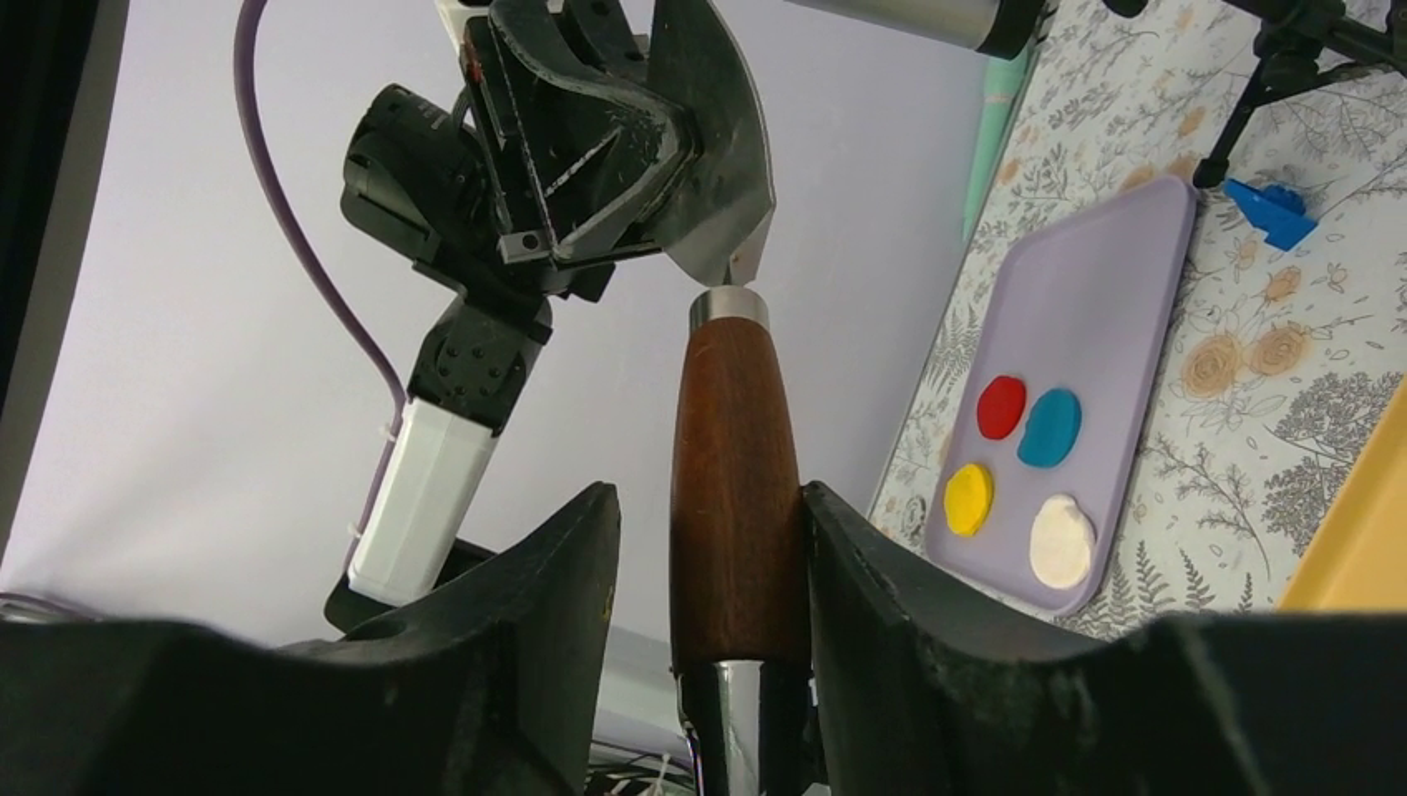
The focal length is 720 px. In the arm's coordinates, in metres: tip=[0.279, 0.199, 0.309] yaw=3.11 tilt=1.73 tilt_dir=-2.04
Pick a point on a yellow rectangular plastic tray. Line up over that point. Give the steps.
Yellow rectangular plastic tray: pixel (1351, 576)
Going straight down, the gripper lands: right of the image
Offset right in the image ≈ -0.013 m
Offset up in the image ≈ 0.124 m
Image right, in the arm's axes = (cos(yaw), sin(yaw)) = (cos(3.11), sin(3.11)) = (-1.000, 0.032)
Image up, in the arm's axes = (-sin(yaw), cos(yaw)) = (-0.032, -1.000)
Move = offset right × image right + offset up × image up = -0.013 × (-1.000, 0.032) + 0.124 × (-0.032, -1.000) = (0.009, -0.124) m
New position = tip + move = (0.279, 0.199) + (0.009, -0.124) = (0.288, 0.075) m
Length of the move = √(0.009² + (-0.124)²) = 0.124 m
Lined up already (within 0.02 m)? 0.124 ≥ 0.02, so no
